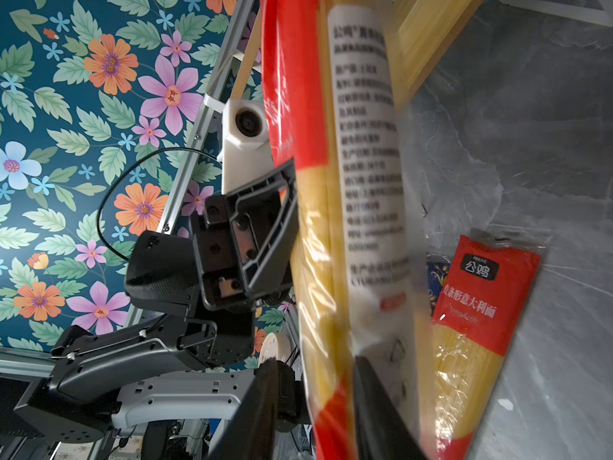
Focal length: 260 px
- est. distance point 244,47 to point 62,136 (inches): 16.6
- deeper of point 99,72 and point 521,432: point 99,72
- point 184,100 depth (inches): 23.1
